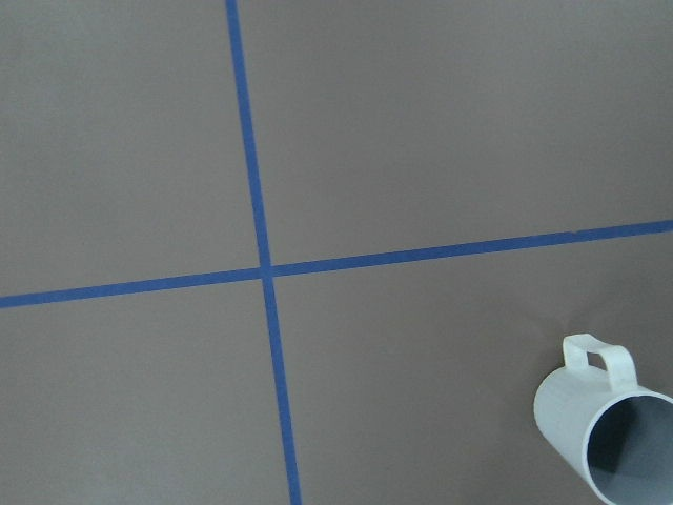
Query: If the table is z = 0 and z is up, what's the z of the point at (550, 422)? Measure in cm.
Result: 3.4
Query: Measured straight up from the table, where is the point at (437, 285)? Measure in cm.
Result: 0.0
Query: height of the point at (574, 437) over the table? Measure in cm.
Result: 7.5
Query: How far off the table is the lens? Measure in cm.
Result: 42.5
